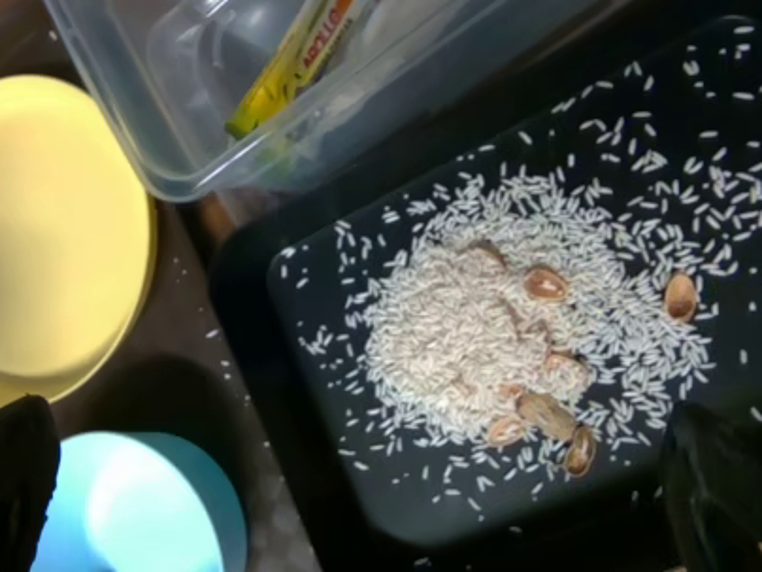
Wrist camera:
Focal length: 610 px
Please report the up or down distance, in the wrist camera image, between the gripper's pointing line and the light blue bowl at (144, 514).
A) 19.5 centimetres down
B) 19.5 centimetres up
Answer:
A)
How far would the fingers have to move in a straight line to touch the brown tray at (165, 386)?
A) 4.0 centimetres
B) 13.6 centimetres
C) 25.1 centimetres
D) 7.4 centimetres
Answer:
C)
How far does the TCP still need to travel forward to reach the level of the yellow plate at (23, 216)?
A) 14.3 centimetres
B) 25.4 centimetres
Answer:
B)
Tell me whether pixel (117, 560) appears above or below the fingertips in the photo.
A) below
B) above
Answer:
A)
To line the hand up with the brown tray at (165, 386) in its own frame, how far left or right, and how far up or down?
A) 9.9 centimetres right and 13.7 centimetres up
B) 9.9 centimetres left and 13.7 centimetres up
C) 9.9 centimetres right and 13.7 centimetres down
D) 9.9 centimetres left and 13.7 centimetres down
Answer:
D)
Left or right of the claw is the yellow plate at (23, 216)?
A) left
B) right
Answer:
A)
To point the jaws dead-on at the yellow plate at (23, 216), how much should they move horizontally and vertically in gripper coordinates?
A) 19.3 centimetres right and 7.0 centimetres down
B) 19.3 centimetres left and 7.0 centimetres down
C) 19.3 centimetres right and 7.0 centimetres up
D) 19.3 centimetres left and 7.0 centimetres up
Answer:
B)
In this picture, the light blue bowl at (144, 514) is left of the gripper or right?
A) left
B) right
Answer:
A)
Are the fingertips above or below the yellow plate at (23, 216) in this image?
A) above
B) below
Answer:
B)
